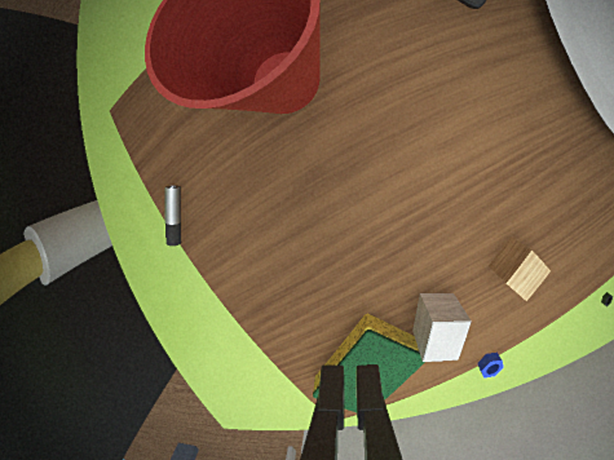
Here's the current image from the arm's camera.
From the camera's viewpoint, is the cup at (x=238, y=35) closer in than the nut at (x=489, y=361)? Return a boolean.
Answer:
true
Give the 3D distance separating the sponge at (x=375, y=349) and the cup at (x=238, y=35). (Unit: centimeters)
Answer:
24.4
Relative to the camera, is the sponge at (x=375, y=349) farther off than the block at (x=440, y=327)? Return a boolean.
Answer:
true
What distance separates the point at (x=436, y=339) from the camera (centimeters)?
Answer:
17.2
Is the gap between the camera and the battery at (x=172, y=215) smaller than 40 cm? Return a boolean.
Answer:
true
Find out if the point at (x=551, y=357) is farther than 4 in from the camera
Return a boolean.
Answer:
true
